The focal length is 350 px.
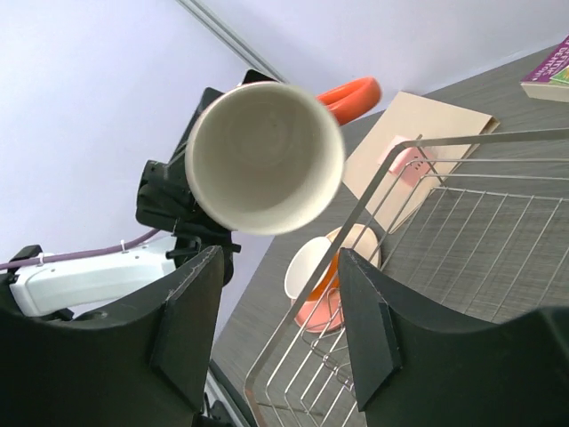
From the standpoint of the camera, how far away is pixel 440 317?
7.4cm

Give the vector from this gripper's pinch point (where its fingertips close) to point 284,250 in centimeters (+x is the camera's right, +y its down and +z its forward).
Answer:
(-0.2, 7.1, 68.0)

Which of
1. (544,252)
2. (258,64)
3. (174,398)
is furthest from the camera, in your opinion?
(258,64)

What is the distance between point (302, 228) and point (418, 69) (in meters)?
0.41

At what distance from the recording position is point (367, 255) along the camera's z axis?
569 mm

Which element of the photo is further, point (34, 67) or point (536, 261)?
point (34, 67)

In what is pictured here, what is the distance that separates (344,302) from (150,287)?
70 millimetres

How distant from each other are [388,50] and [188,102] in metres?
0.47

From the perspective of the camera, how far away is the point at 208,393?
727mm

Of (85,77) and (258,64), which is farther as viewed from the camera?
(258,64)

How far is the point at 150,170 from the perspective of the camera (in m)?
0.36

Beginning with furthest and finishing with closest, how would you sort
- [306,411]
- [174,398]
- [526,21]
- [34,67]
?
1. [34,67]
2. [526,21]
3. [306,411]
4. [174,398]

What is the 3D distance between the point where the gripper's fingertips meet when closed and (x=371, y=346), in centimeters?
6.6

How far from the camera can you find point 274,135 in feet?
0.72

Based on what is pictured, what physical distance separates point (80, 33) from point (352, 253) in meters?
0.87

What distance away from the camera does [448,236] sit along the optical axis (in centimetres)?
47.0

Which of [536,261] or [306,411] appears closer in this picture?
[536,261]

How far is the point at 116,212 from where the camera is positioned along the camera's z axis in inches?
30.51

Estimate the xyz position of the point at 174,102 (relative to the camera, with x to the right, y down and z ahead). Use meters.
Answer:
(-0.267, -0.265, 0.833)

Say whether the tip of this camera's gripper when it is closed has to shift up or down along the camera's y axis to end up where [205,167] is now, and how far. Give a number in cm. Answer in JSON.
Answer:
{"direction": "up", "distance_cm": 4.4}

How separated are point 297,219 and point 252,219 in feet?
0.09

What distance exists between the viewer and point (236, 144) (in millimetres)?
218

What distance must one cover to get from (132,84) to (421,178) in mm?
659

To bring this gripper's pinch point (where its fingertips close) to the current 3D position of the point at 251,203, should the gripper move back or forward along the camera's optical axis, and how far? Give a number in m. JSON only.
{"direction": "forward", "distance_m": 0.063}

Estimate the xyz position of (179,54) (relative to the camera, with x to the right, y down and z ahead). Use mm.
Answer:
(-259, -384, 838)

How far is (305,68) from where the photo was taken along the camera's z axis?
86.7 centimetres

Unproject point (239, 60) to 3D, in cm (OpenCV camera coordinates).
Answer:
(-12.1, -40.0, 90.7)
